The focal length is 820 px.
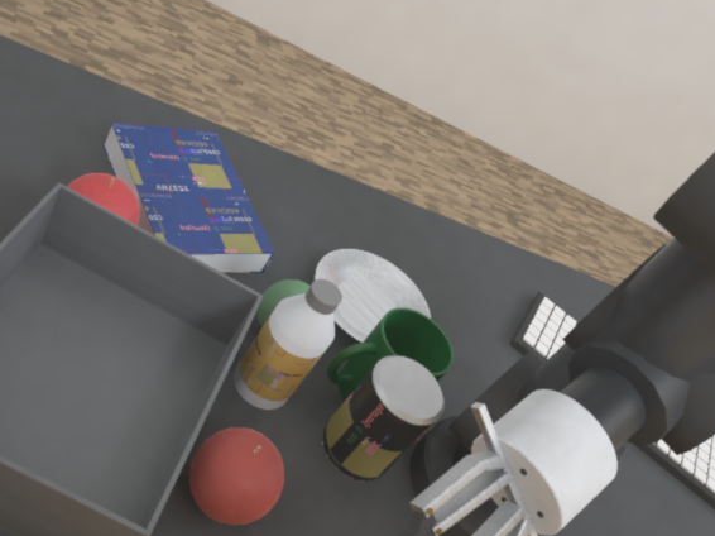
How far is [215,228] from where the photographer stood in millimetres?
870

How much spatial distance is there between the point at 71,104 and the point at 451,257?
1.708 feet

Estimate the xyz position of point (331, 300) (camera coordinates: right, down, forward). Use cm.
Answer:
(-2.3, 2.8, 71.4)

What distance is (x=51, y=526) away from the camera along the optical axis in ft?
1.89

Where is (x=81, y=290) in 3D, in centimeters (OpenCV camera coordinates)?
(-26.0, 2.1, 76.8)

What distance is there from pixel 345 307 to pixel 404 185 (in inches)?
81.12

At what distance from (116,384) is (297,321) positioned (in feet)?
0.55

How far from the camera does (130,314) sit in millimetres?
778

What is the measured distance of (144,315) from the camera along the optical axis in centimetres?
78.5

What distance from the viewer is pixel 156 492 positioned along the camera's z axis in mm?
661

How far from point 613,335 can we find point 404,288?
41.6cm

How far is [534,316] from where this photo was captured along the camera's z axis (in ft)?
3.56

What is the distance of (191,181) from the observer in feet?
2.96

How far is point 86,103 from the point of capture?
95.7 centimetres

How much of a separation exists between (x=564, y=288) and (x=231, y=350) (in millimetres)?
638

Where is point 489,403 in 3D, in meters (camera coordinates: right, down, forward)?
(0.117, 0.121, 0.733)

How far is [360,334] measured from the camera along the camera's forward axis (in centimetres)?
90.8

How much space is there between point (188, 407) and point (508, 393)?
28.7 cm
